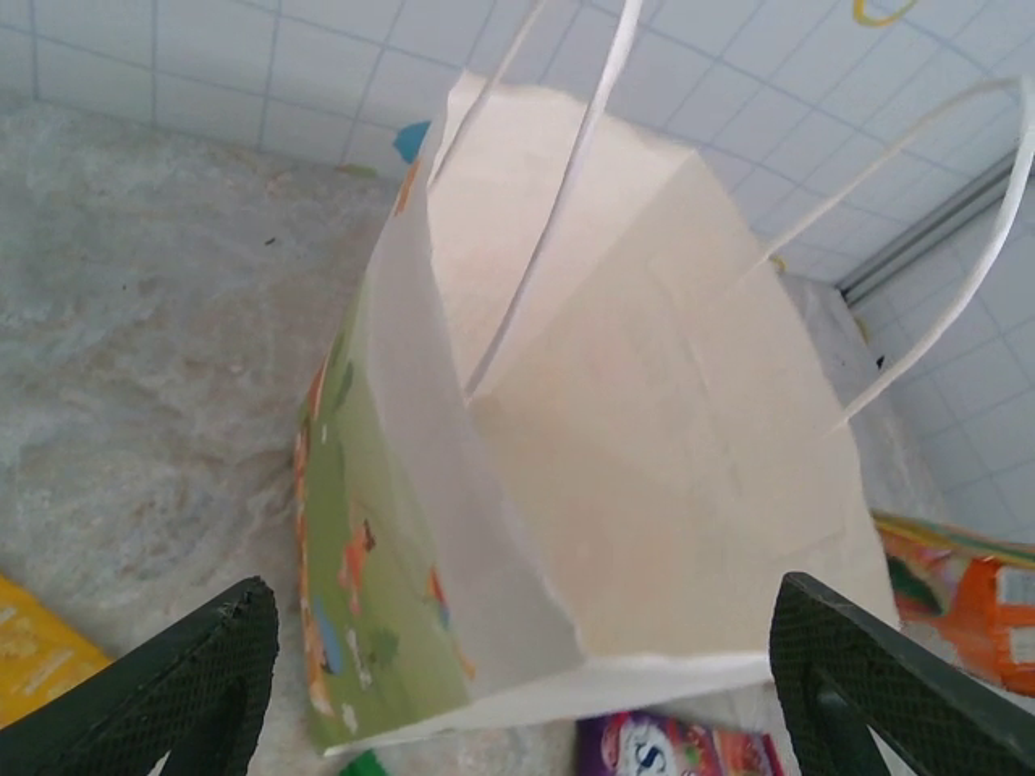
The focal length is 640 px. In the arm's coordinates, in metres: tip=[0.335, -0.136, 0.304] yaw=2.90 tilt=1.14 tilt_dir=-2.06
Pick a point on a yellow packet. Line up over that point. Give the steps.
Yellow packet: at (44, 658)
Going straight down, the gripper lands at: (251, 756)
Error right in the picture ≈ -0.099 m
Error up in the picture ≈ 0.032 m
Picture right, in the arm's axes = (cos(yaw), sin(yaw)) = (cos(2.90), sin(2.90)) = (-0.971, 0.239)
Picture up, in the arm's axes = (-sin(yaw), cos(yaw)) = (-0.239, -0.971)
Move = error right × picture right + error up × picture up = -0.099 × (-0.971, 0.239) + 0.032 × (-0.239, -0.971) = (0.088, -0.055) m
Goal = tip + move = (0.335, -0.136) + (0.088, -0.055) = (0.423, -0.191) m
Length of the move = √(0.088² + (-0.055)²) = 0.104 m
Lined up to begin with (within 0.02 m)? 0.104 ≥ 0.02, so no
